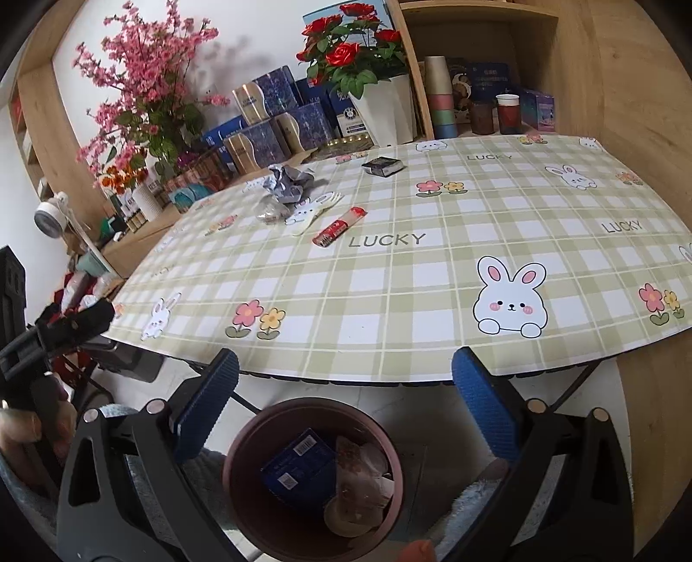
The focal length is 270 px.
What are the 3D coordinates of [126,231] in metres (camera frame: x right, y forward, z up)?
(-1.322, 1.182, 0.275)

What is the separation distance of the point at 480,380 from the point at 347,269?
0.22 meters

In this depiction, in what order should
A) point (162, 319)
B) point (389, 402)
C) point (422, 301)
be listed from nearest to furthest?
point (422, 301)
point (162, 319)
point (389, 402)

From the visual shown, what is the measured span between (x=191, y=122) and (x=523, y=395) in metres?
1.57

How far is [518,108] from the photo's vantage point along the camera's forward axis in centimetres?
47.6

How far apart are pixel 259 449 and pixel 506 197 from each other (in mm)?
531

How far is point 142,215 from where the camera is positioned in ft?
3.57

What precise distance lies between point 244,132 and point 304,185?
0.51 m

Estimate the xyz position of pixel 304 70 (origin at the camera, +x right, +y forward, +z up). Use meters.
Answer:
(-0.157, 0.762, 0.767)

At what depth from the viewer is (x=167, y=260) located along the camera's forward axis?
1.639 feet

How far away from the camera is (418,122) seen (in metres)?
0.62

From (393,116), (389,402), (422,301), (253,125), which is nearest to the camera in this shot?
(422,301)

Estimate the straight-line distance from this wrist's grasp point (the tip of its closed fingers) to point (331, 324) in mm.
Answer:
120

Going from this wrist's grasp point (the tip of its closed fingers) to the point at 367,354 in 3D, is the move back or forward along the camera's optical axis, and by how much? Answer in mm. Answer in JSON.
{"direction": "forward", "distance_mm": 84}

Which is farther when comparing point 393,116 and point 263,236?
point 393,116

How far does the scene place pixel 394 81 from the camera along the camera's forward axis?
500 millimetres

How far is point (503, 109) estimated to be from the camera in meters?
0.50

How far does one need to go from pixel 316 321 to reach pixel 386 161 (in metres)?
0.34

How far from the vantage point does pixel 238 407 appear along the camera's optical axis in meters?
0.73

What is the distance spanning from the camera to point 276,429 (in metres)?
0.36

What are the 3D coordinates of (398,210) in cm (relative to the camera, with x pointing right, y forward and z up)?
(7.1, 35.7, 9.3)

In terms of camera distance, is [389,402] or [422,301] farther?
[389,402]

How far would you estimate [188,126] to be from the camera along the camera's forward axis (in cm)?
92.6

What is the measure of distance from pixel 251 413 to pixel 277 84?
41.04 inches

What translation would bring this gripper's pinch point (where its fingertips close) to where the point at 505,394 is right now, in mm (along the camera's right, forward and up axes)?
(52, -59, -2)

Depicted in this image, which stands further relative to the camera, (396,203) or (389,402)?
(389,402)

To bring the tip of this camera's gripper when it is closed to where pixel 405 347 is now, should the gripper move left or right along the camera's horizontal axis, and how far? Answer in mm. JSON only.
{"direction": "right", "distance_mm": 47}
